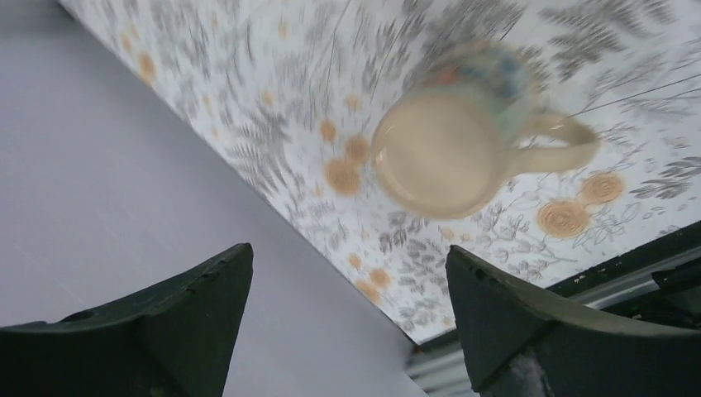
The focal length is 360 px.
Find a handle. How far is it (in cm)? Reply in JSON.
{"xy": [546, 157], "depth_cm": 29.4}
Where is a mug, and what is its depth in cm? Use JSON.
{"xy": [446, 153], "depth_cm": 18.2}
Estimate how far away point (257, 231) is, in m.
0.496
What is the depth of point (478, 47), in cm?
27.8
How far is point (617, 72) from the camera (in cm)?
24.6
